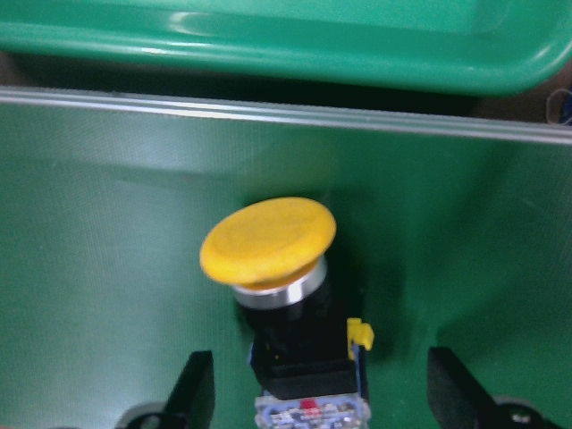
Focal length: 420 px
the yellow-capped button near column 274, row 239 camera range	11.9 centimetres
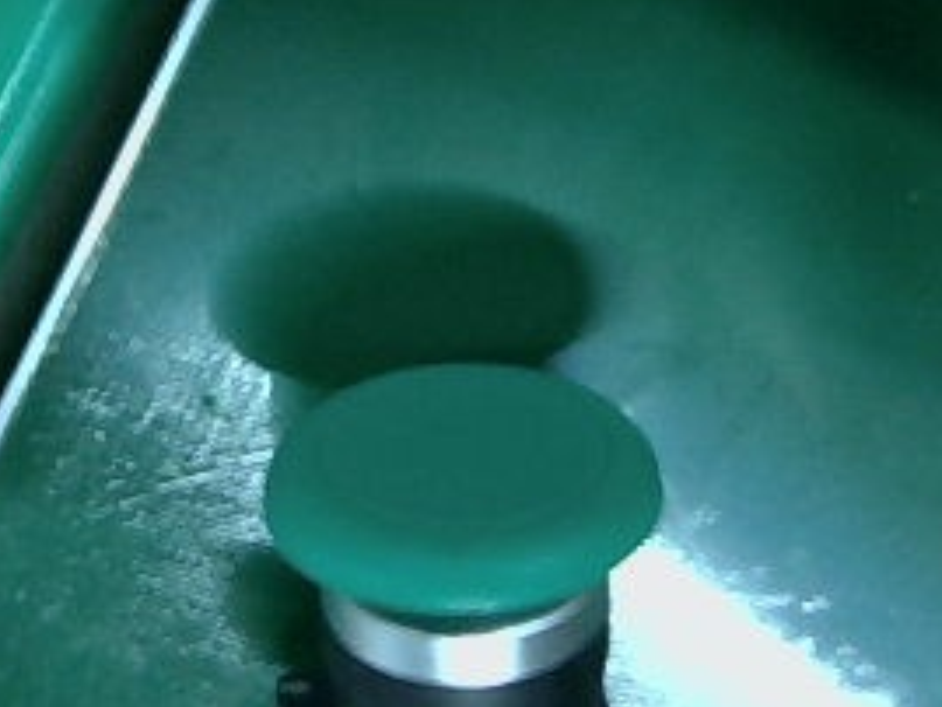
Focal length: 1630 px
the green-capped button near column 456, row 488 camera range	15.1 centimetres
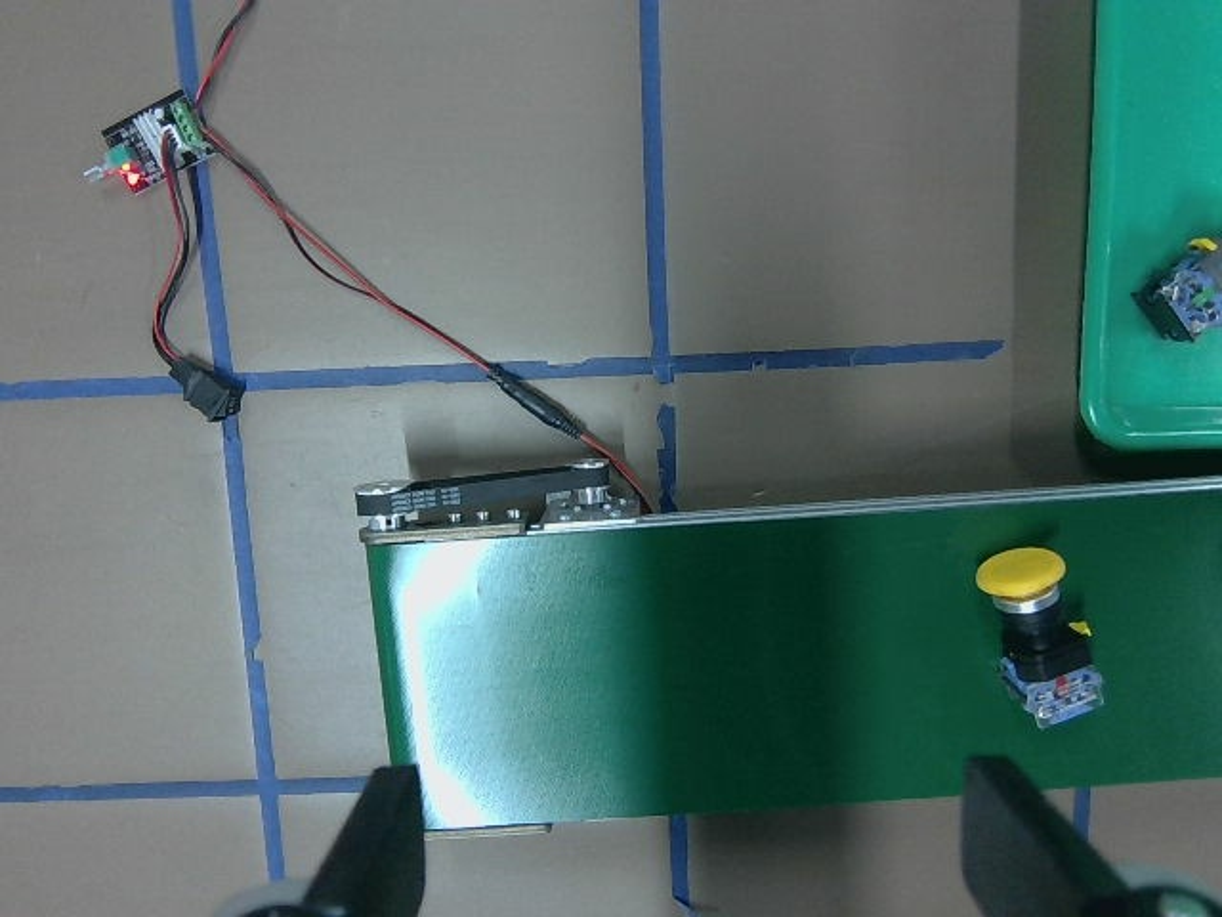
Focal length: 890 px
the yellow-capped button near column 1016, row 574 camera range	41.9 centimetres
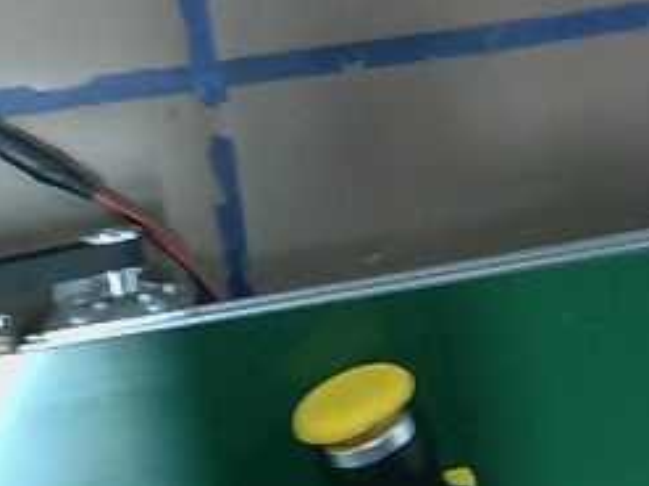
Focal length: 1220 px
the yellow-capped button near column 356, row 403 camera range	38.2 centimetres
